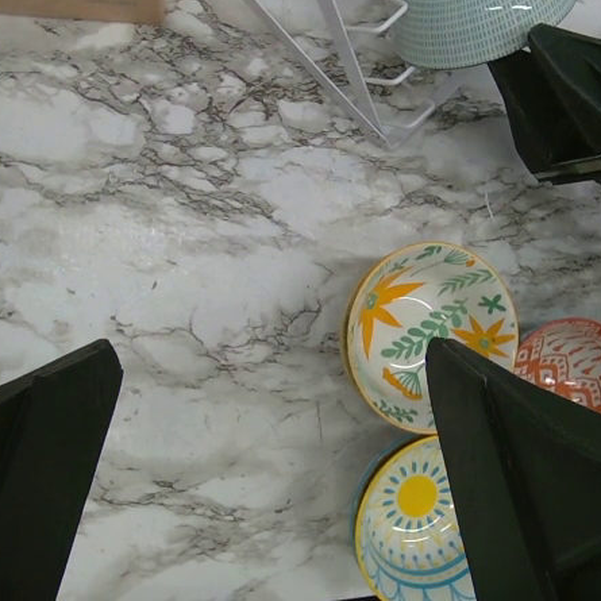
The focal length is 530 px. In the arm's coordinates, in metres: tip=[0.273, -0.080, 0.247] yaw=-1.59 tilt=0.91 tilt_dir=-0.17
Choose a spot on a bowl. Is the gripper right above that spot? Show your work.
Bowl: pixel (577, 358)
Where the gripper would land: (223, 317)
Offset right in the picture ≈ 0.275 m
Offset up in the picture ≈ -0.034 m
Picture right, in the arm's axes = (cos(yaw), sin(yaw)) = (cos(-1.59), sin(-1.59)) = (-0.019, -1.000)
Picture up, in the arm's axes = (-sin(yaw), cos(yaw)) = (1.000, -0.019)
Move = offset right × picture right + offset up × picture up = 0.275 × (-0.019, -1.000) + (-0.034) × (1.000, -0.019) = (-0.039, -0.274) m
Goal = tip + move = (0.273, -0.080) + (-0.039, -0.274) = (0.234, -0.354) m
Distance to move = √((-0.039)² + (-0.274)²) = 0.277 m
Lined up (within 0.02 m)? 0.277 ≥ 0.02, so no
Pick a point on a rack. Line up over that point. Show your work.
Rack: pixel (354, 95)
Where the gripper would land: (223, 317)
Offset right in the picture ≈ 0.097 m
Offset up in the picture ≈ 0.167 m
Picture right, in the arm's axes = (cos(yaw), sin(yaw)) = (cos(-1.59), sin(-1.59)) = (-0.019, -1.000)
Picture up, in the arm's axes = (-sin(yaw), cos(yaw)) = (1.000, -0.019)
Move = offset right × picture right + offset up × picture up = 0.097 × (-0.019, -1.000) + 0.167 × (1.000, -0.019) = (0.165, -0.100) m
Goal = tip + move = (0.273, -0.080) + (0.165, -0.100) = (0.438, -0.180) m
Distance to move = √(0.165² + (-0.100)²) = 0.193 m
Lined up before moving (within 0.02 m)? 0.193 ≥ 0.02, so no
